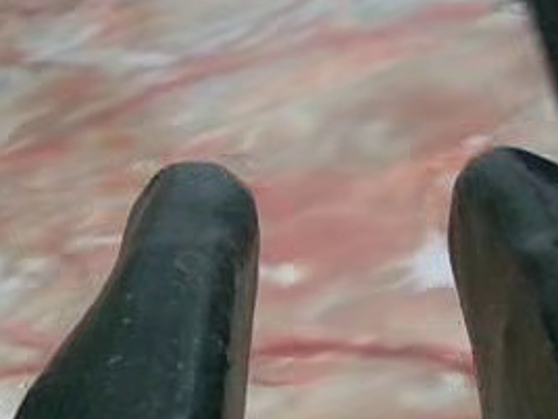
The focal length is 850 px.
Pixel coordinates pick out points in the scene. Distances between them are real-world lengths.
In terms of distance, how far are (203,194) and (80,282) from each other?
0.309 m

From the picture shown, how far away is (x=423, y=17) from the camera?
608 mm

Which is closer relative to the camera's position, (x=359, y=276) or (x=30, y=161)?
(x=359, y=276)

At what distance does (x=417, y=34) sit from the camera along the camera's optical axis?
0.578m

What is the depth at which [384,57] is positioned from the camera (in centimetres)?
55.5

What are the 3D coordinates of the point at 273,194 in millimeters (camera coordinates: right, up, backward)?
(-2, 7, -421)

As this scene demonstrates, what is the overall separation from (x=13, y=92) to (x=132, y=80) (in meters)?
0.103

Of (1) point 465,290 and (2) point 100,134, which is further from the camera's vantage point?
(2) point 100,134

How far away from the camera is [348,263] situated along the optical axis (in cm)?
35.4

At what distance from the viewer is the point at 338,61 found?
0.566 metres

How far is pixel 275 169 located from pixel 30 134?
21.4 centimetres

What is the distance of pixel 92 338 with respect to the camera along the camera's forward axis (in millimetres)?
69

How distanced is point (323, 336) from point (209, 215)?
23.4 centimetres

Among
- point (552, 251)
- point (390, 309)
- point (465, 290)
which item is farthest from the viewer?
point (390, 309)

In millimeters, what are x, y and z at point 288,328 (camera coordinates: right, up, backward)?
(4, -45, -325)

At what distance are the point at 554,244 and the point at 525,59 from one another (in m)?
0.449

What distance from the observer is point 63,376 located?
6.6 cm

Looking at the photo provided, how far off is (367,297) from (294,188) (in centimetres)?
10.5

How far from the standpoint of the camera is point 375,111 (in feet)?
1.583

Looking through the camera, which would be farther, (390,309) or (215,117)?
(215,117)

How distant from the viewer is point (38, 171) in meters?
0.516

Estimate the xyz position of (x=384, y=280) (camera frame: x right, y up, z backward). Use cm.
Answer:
(4.2, -2.8, -33.8)

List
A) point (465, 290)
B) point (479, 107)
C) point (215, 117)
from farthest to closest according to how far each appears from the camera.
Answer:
point (215, 117) > point (479, 107) > point (465, 290)
